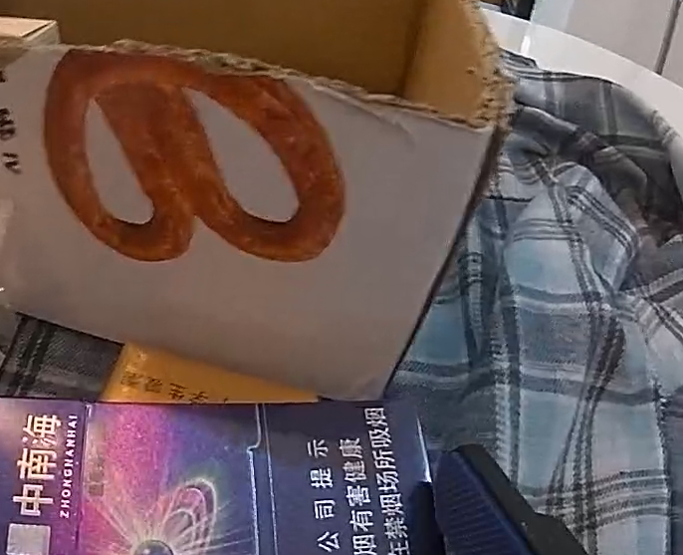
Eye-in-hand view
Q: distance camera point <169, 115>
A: Depth: 11.7 cm.
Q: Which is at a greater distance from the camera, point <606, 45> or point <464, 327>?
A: Farther: point <606, 45>
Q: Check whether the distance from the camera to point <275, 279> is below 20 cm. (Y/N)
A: Y
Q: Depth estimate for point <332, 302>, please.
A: That's 14.5 cm.
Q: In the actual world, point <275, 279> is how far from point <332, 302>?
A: About 1.4 cm, straight-line.
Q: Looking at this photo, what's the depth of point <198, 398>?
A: About 14.8 cm from the camera.
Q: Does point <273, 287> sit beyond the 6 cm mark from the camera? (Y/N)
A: Y
